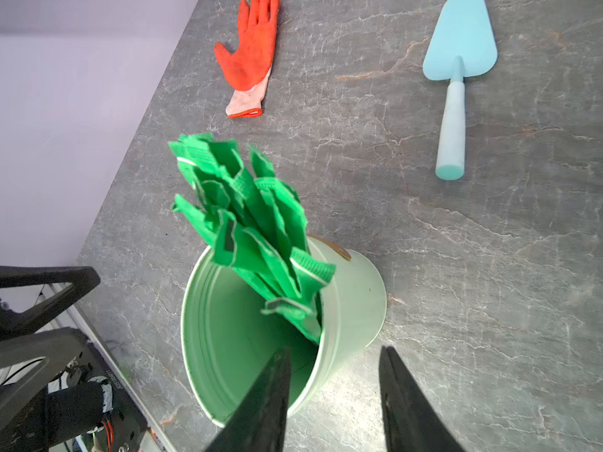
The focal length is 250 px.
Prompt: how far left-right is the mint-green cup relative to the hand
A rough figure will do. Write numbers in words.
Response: seventy-six millimetres to the left

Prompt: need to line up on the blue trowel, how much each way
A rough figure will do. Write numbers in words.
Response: one hundred forty millimetres to the right; one hundred fifteen millimetres up

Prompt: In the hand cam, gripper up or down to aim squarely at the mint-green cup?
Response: down

